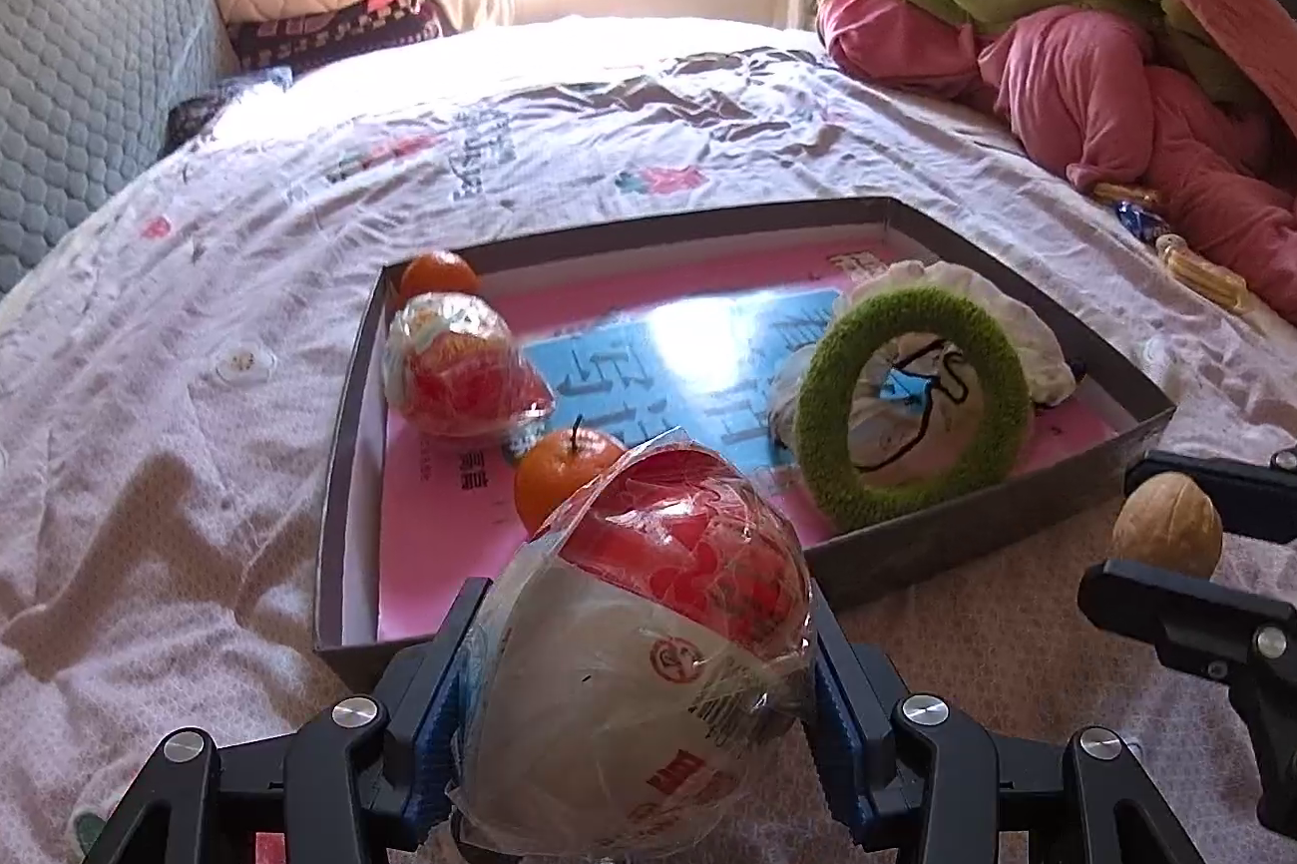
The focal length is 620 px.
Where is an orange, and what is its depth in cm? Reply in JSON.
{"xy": [565, 461], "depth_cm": 17.1}
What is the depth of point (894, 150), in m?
0.491
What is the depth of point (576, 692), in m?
0.069
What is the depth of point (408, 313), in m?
0.206
